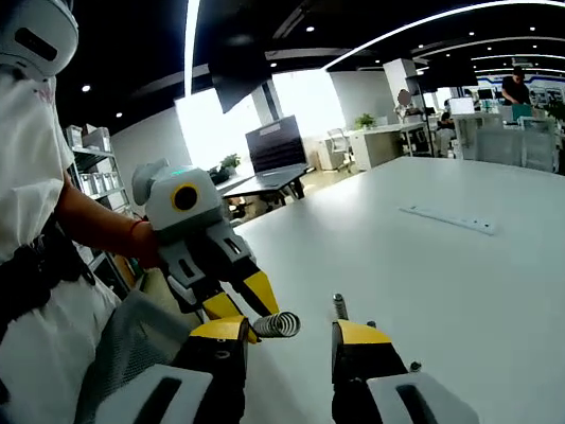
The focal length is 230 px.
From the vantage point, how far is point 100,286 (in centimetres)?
23.2

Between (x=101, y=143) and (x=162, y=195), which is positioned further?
(x=101, y=143)

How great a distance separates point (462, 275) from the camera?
0.921 ft

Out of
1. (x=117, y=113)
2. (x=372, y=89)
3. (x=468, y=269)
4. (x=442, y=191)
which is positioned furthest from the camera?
(x=372, y=89)

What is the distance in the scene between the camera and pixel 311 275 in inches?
17.49

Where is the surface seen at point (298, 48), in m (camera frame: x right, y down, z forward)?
(0.306, -3.202, 3.545)

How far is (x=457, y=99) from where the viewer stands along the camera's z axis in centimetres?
188.9

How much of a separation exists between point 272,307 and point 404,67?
6246 millimetres

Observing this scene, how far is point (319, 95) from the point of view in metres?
4.648

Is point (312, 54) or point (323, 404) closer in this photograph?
point (323, 404)

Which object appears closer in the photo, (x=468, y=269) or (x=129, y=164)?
(x=468, y=269)

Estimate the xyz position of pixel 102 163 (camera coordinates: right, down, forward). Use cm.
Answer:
(-279.6, -75.6, 261.0)

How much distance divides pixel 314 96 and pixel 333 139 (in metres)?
1.182

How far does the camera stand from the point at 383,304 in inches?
12.02

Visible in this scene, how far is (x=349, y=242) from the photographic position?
0.515m

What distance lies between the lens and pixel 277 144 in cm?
104.2

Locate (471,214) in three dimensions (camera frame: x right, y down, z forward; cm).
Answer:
(47.2, 0.5, 41.8)

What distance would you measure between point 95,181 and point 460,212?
109.34 inches

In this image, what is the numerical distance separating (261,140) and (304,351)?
1.002 metres

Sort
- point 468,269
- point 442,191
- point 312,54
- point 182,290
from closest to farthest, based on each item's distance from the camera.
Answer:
point 182,290, point 468,269, point 442,191, point 312,54

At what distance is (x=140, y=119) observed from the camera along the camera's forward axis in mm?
3488

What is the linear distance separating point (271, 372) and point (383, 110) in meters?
6.353

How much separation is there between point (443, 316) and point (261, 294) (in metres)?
0.265
